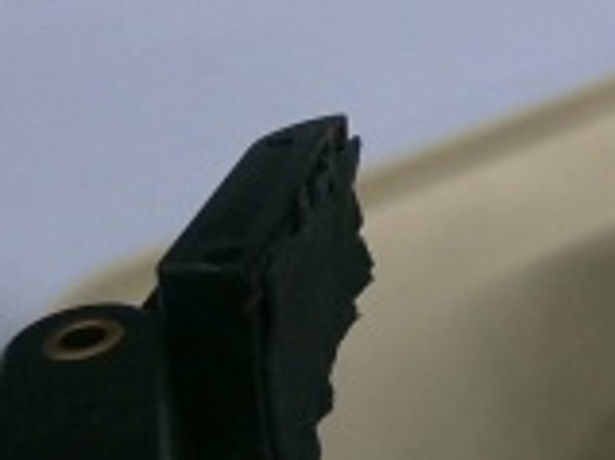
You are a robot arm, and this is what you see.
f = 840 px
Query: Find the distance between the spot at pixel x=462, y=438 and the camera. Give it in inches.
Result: About 7.5 inches from the camera.
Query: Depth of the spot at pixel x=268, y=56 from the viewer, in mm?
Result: Estimated at 255 millimeters.
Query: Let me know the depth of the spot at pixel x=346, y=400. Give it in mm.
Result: The camera is 196 millimeters from the spot at pixel x=346, y=400.
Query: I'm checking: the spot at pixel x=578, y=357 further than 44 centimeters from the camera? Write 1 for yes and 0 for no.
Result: 0
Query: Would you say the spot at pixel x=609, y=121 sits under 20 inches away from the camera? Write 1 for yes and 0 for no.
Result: 1
